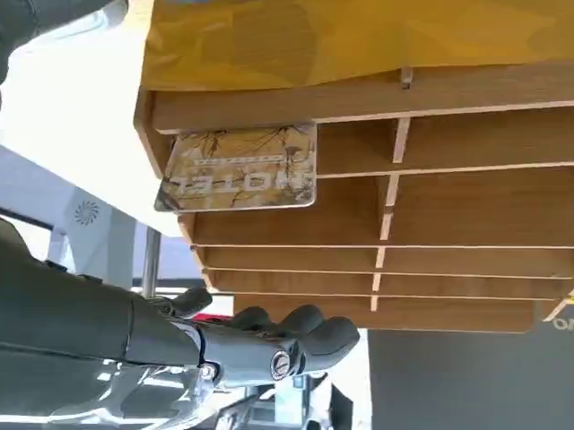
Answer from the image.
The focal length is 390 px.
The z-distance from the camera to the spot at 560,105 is 13.4 cm.
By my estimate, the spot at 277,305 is 26.4 cm from the camera.
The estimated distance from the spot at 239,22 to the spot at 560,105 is 12.0 cm.
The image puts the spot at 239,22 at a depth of 15.9 cm.
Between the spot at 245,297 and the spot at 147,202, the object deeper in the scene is the spot at 147,202.
